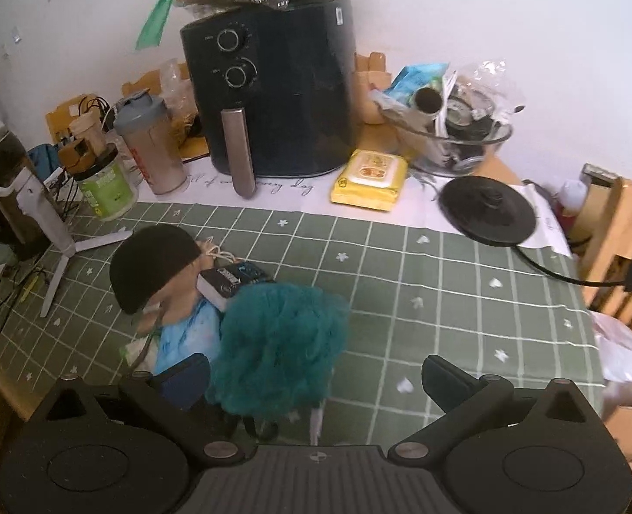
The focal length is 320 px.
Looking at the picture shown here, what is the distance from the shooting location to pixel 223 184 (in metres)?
0.546

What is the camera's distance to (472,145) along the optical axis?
40.5 centimetres

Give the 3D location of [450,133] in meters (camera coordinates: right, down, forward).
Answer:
(0.189, -0.177, 0.411)

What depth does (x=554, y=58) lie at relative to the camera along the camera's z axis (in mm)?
467

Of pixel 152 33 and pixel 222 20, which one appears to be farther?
pixel 222 20

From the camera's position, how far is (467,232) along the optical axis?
40.1 cm

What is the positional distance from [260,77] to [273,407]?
0.393 meters

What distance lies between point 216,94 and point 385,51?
419mm

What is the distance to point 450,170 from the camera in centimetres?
47.2

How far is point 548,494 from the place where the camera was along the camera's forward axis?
3.3cm

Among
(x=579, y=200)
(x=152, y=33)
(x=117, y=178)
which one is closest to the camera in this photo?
(x=152, y=33)

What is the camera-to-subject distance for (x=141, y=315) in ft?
1.214

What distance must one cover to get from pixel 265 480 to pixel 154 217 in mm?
547

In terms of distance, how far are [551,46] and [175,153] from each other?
2.625 ft

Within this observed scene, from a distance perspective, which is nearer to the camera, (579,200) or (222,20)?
(222,20)

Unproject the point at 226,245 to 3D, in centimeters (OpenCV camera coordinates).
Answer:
(-12.3, -1.7, 43.9)

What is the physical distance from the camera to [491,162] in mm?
525

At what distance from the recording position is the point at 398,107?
38.2 centimetres

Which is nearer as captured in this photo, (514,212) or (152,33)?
(152,33)

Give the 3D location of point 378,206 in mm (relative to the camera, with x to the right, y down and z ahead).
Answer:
(85, -69, 436)

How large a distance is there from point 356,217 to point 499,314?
23.0cm

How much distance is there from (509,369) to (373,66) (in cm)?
64.1

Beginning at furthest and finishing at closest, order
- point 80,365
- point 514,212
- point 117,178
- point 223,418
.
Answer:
point 117,178
point 514,212
point 80,365
point 223,418
